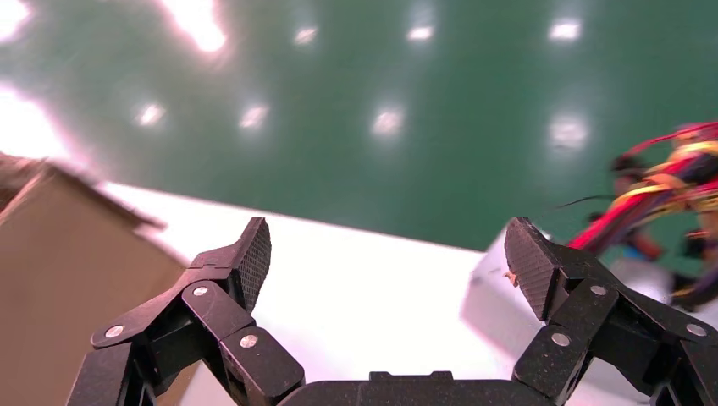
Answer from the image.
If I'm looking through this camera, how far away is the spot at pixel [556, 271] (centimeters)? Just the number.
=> 11.0
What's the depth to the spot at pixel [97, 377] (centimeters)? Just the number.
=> 7.2
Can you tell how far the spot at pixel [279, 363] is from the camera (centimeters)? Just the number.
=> 7.6
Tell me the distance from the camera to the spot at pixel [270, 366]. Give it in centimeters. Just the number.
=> 7.5
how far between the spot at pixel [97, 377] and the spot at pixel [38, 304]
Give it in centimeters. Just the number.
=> 27.2
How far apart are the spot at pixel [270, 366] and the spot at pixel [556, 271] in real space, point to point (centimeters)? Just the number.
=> 8.5
